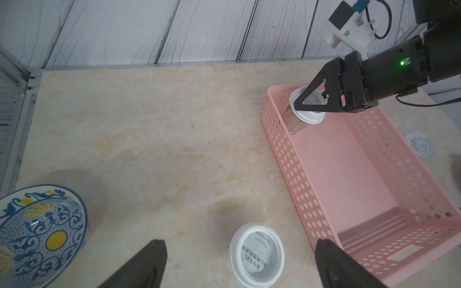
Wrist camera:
**Question:** Project the fingertip-to-blue patterned bowl at pixel (44, 216) vector onto the approach axis: how long is it? Answer in a sentence.
**Answer:** In the pointing direction, the distance still to close between the jaws and the blue patterned bowl at pixel (44, 216) is 10.0 centimetres.

**Question:** on the wrist cam picture how far up or down is the yogurt cup at pixel (257, 254) from where the fingers aim
Answer in a sentence.
**Answer:** In the tool frame, the up-or-down offset from the tool line to the yogurt cup at pixel (257, 254) is 11.5 centimetres down.

**Question:** What's the approach-axis offset to the yogurt cup at pixel (257, 254) from the fingertips? Answer in a sentence.
**Answer:** Counting only the direction the gripper points, the yogurt cup at pixel (257, 254) is ahead of the jaw tips by 6.6 centimetres.

**Question:** Relative to the TCP, is the yogurt cup at pixel (257, 254) off to the right? Yes or no?
**Answer:** Yes.

**Question:** Along the gripper's forward direction, how far do the fingertips have left to the pink basket at pixel (370, 199)? Answer in a sentence.
**Answer:** The axial distance from the jaws to the pink basket at pixel (370, 199) is 19.8 centimetres.

**Question:** The gripper needs to line up with the blue patterned bowl at pixel (44, 216); what side-to-side move does that take? Answer in a sentence.
**Answer:** For the fingers to line up with the blue patterned bowl at pixel (44, 216), the hand should shift 26.7 centimetres to the left.

**Question:** Left or right of the gripper: the pink basket at pixel (370, 199)? Answer in a sentence.
**Answer:** Relative to my fingers, the pink basket at pixel (370, 199) is on my right.

